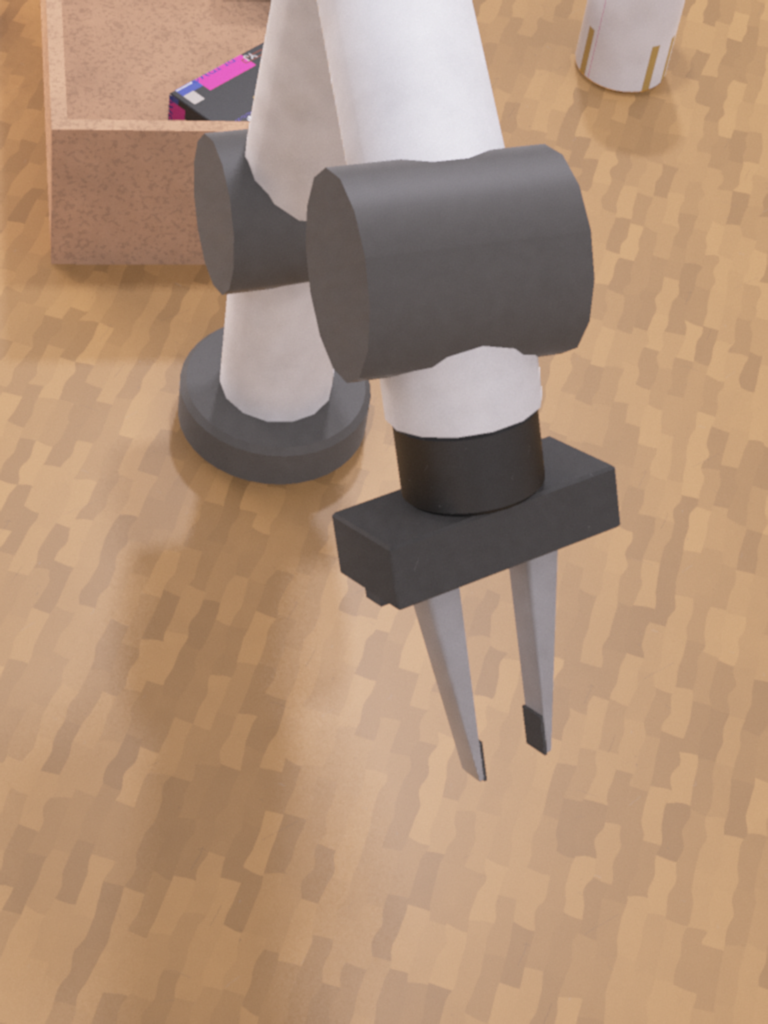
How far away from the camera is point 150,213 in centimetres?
149.4

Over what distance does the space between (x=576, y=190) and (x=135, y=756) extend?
1.557ft

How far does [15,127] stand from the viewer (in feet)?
5.283

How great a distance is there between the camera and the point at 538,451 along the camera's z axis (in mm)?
1002

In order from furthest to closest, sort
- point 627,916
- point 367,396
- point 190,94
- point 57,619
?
point 190,94 > point 367,396 > point 57,619 > point 627,916

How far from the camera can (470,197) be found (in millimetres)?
936

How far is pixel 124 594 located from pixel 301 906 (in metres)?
0.241

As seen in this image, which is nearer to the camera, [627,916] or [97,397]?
[627,916]

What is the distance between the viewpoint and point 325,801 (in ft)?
4.102

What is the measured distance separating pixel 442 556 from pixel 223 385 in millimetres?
448

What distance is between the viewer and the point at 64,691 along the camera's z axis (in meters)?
1.280

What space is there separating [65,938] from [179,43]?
793 mm

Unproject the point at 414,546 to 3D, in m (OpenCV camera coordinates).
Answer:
(0.014, 0.016, 0.980)

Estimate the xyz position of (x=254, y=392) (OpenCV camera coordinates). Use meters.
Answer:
(-0.082, -0.076, 1.380)

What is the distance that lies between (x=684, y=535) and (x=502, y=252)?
1.714ft

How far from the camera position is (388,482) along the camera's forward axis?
1.420 meters

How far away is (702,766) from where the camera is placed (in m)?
1.299

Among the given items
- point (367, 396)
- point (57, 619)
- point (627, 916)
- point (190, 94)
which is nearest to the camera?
point (627, 916)

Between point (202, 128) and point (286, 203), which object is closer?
point (286, 203)

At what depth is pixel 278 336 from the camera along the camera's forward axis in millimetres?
1338

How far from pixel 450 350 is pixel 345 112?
132 millimetres

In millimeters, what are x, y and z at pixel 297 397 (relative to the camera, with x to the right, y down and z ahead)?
(-55, -73, 1382)
